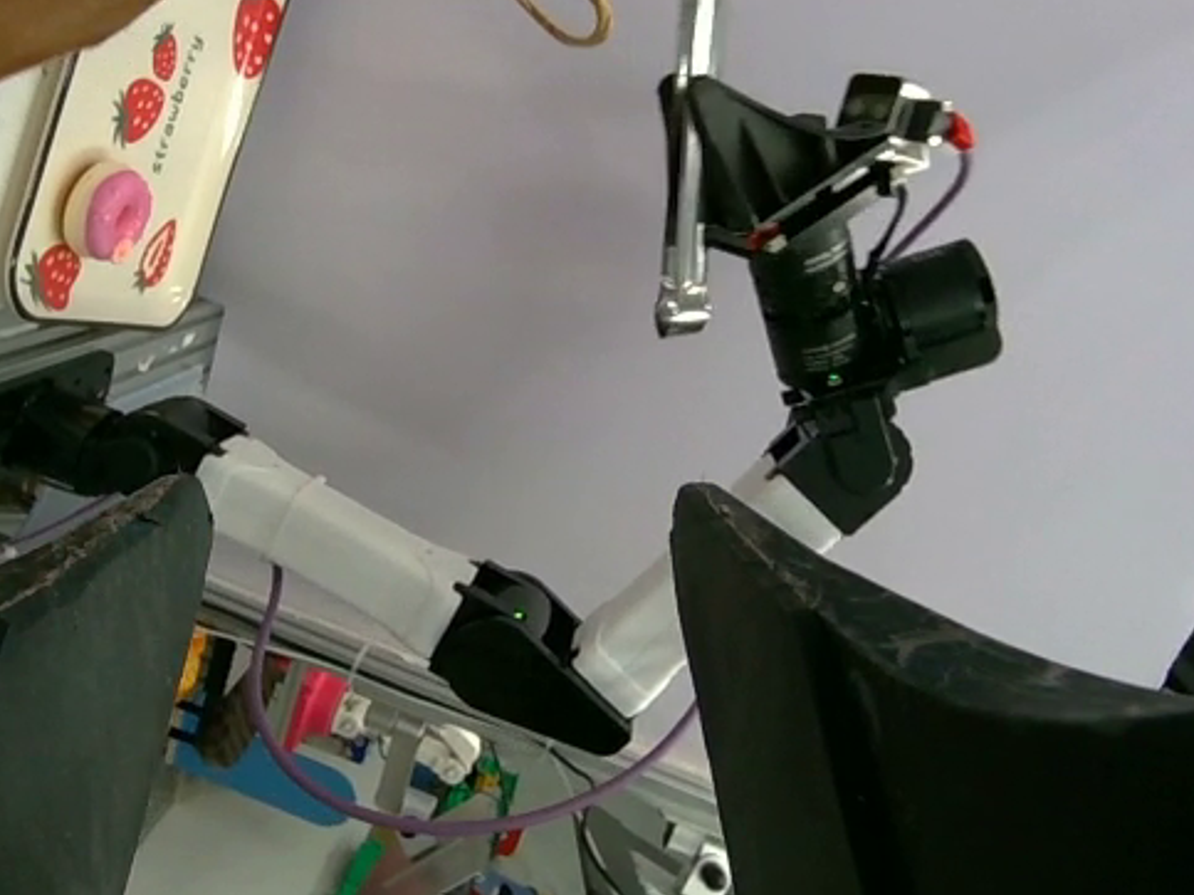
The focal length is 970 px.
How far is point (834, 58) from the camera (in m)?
0.79
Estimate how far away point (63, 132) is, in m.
0.61
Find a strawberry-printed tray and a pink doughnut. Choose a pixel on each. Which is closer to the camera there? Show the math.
Strawberry-printed tray: at (152, 107), depth ≈ 70.8 cm
Pink doughnut: at (102, 226), depth ≈ 64.1 cm
Depths: 64.1 < 70.8
Closer to the camera: pink doughnut
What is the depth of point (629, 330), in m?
0.88
